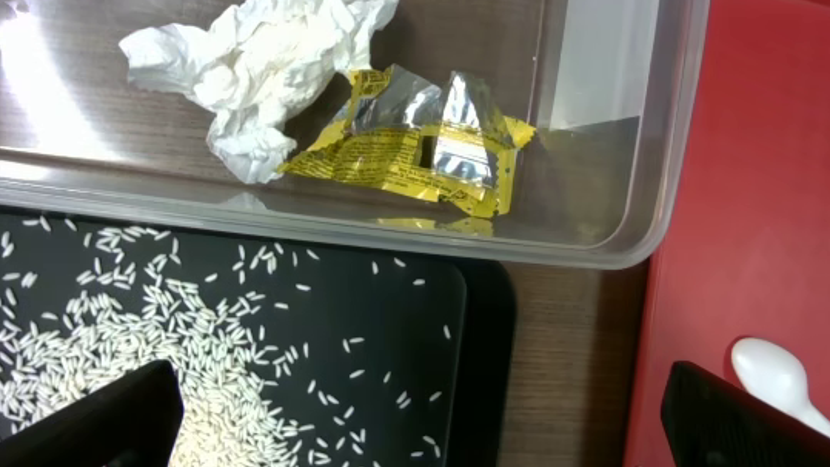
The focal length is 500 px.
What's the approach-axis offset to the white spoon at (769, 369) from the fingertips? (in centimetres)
approx. 13.5 cm
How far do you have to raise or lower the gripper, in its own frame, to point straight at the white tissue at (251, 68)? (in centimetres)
3.6 cm up
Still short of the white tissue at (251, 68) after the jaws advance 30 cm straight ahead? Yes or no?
no
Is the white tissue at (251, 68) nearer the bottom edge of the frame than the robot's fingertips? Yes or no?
no
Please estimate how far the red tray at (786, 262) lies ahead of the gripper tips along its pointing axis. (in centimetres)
approx. 16.8 cm
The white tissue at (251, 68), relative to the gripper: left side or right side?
left
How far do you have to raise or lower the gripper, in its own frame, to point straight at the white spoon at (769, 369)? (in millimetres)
126 mm down
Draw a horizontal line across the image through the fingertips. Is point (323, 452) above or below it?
below
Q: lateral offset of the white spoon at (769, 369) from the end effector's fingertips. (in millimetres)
189 mm to the right
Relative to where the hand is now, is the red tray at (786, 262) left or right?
right
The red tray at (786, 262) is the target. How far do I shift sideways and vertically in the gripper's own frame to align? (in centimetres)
20.4 cm to the right; 7.8 cm down
